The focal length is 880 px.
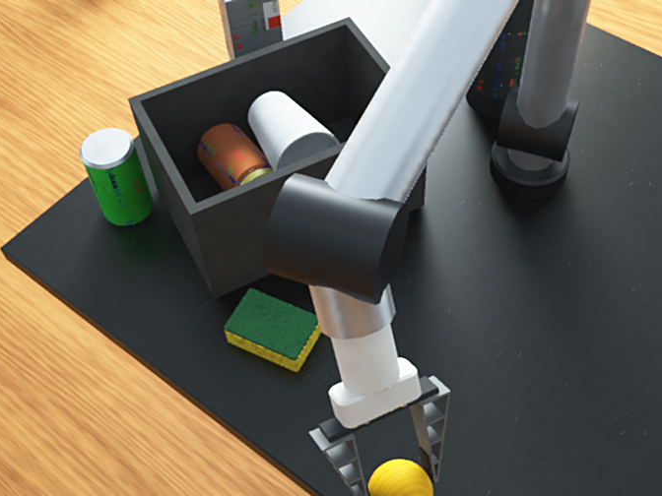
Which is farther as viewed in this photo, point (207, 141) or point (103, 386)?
point (103, 386)

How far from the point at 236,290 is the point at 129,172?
0.642ft

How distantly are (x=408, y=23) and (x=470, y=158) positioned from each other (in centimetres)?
29.1

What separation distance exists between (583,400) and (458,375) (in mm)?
143

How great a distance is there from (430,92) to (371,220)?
11.2 centimetres

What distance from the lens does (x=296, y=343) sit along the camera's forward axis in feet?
3.317

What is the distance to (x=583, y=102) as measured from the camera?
125.7 centimetres

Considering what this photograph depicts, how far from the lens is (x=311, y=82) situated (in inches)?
46.08

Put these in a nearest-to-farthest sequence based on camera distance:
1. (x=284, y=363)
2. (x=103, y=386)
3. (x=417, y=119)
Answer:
(x=417, y=119), (x=284, y=363), (x=103, y=386)

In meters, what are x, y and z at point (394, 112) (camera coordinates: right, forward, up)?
(0.047, 0.649, 0.100)

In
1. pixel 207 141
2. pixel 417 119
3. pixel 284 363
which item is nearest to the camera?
pixel 417 119

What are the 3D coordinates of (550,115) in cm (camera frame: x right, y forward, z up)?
(26.4, 105.8, 16.0)

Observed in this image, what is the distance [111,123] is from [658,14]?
1.502 meters

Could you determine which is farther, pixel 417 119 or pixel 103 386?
pixel 103 386

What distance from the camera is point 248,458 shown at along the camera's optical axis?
5.640 ft

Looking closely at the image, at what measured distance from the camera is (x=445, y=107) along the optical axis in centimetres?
66.0

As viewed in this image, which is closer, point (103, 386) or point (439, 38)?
point (439, 38)

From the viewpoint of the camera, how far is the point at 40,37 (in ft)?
8.060

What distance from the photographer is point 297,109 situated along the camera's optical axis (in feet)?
3.481

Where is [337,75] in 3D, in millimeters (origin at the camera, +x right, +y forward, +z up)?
(9, 1184, 232)

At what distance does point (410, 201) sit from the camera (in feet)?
3.737

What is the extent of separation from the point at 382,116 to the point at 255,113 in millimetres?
455

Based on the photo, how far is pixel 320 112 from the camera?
1.223 meters
